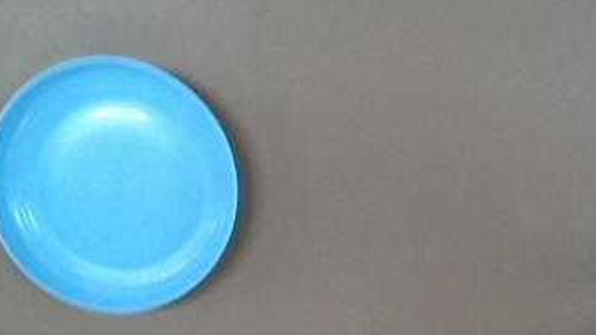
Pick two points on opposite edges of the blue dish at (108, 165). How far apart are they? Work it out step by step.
Physical size ≈ 20.1 cm
Edge pixels: (111, 56), (111, 311)
Size in the image = 311 - 56 = 255 px
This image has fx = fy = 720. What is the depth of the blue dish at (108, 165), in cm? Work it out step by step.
Distance from the camera = focal length × physical size / size in the image = 720 × 20.1 / 255 = 56.8 cm
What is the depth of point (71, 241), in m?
0.579
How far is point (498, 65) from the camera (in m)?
0.550
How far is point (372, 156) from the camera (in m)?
0.565
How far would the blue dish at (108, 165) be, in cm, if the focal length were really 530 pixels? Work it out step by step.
Distance from the camera = focal length × physical size / size in the image = 530 × 20.1 / 255 = 41.8 cm
